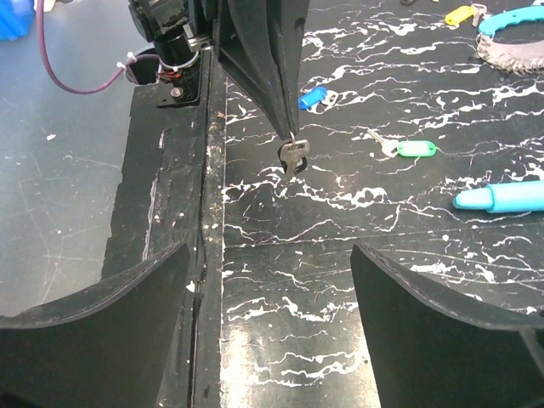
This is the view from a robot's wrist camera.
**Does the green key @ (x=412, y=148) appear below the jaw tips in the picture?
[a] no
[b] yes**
a

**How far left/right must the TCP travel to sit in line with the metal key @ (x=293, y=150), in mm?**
right 18 mm

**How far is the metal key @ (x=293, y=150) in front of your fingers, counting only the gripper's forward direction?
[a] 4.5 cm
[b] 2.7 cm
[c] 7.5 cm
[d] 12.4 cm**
d

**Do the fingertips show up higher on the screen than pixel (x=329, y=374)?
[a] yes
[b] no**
a

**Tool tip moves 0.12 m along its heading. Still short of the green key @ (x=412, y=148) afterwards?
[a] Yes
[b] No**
a

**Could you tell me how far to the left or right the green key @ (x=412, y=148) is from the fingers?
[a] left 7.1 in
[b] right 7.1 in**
b

